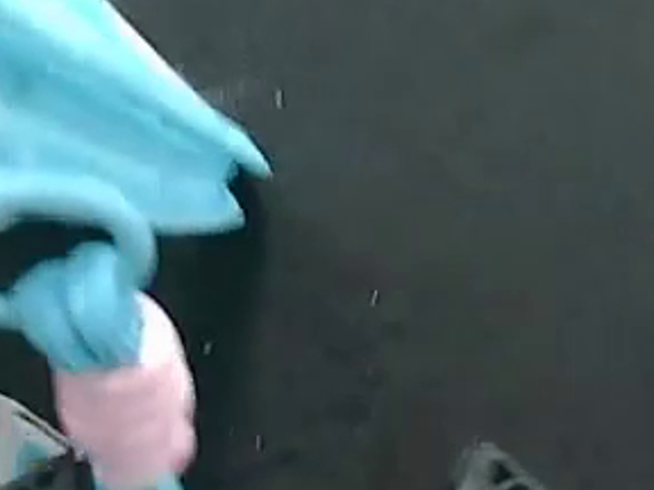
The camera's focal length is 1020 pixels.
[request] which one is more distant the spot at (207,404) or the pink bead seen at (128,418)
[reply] the spot at (207,404)
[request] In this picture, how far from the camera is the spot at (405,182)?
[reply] about 0.263m
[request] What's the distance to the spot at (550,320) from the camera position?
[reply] about 0.246m
